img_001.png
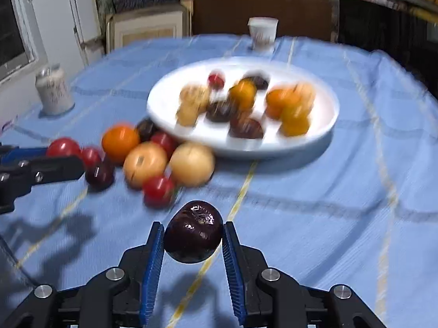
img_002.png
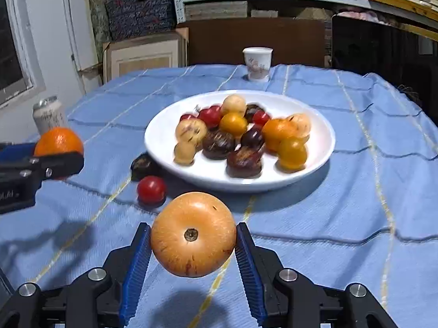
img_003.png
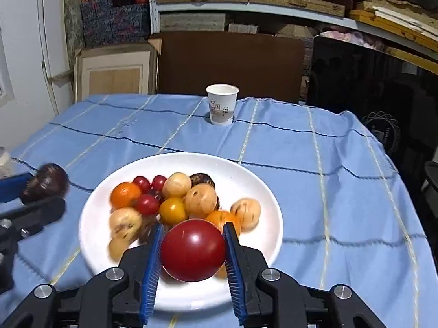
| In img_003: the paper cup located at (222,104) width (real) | 6.2 cm |
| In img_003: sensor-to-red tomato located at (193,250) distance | 10.4 cm |
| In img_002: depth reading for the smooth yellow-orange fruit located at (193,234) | 11.0 cm |
